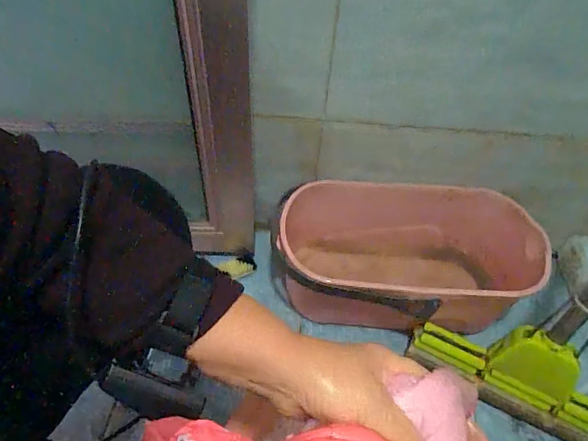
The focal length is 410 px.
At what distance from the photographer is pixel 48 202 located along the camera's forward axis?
0.257 metres

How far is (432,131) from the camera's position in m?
0.724

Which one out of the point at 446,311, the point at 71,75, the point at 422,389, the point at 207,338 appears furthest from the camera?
the point at 446,311

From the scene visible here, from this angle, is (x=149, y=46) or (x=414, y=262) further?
(x=414, y=262)

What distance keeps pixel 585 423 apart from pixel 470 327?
202 millimetres

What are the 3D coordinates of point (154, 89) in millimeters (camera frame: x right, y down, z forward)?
(-212, -199, 611)

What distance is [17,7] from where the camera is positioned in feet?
1.786

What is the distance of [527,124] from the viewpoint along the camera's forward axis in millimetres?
699

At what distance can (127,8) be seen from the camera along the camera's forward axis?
1.681 feet

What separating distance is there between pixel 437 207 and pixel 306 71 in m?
0.364

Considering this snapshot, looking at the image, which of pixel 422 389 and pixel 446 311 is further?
pixel 446 311

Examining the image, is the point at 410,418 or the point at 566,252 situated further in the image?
the point at 566,252

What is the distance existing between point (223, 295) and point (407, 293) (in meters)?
0.435

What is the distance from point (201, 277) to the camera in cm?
28.2

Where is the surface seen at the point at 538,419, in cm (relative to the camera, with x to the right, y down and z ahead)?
(38.1, 31.2, 68.2)

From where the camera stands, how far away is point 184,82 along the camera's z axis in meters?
0.589

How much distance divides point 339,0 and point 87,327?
1.774ft

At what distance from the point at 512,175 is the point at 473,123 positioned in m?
0.154

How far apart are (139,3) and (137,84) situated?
13.3 cm

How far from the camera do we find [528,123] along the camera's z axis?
0.697 metres

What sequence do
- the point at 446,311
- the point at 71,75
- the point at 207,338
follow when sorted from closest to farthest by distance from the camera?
the point at 207,338
the point at 71,75
the point at 446,311

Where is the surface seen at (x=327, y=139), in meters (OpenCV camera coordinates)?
(0.060, -0.148, 0.763)

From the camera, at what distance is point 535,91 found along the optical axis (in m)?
0.668
